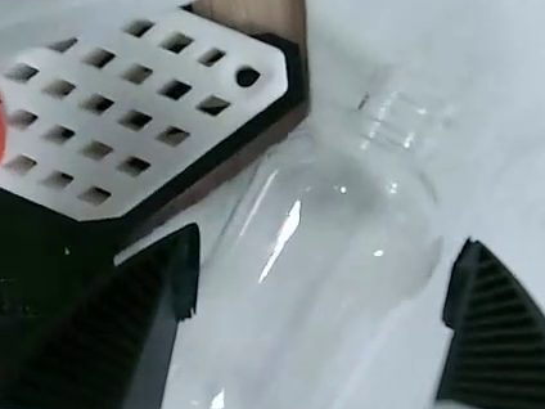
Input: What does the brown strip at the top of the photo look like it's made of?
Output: Wood
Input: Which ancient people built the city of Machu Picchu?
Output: Machu Picchu was built by the Inca in the 15th century.
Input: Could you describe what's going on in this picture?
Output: A clear, see-through bottle lies on a pale white surface between two dark, ridged gripper fingers. At the upper left is a white plate full of diamond-shaped holes with a black edge beneath it, and a bit of something red shows at the left side.
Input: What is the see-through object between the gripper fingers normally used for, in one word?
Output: Drinking
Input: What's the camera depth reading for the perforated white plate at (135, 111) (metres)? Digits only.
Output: 0.139
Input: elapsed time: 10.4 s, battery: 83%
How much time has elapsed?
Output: 10.4 s
